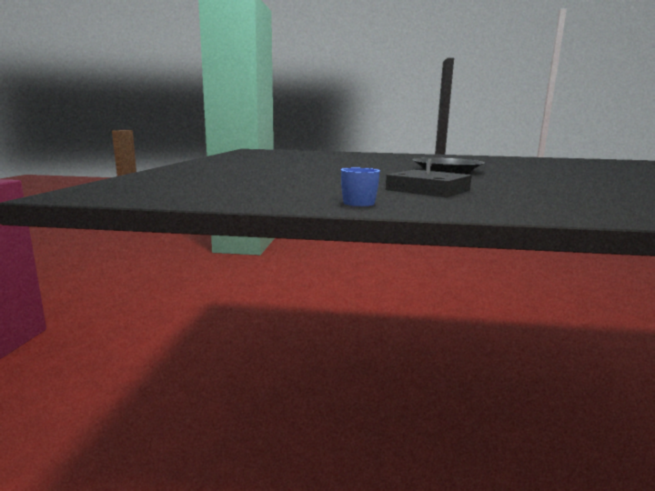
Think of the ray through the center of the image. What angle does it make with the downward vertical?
74°.
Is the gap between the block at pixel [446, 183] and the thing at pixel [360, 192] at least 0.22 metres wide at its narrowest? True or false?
False.
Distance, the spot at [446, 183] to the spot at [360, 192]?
0.16 metres.
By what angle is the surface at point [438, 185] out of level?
90°.
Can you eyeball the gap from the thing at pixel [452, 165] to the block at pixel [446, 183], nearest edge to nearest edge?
0.17 metres.
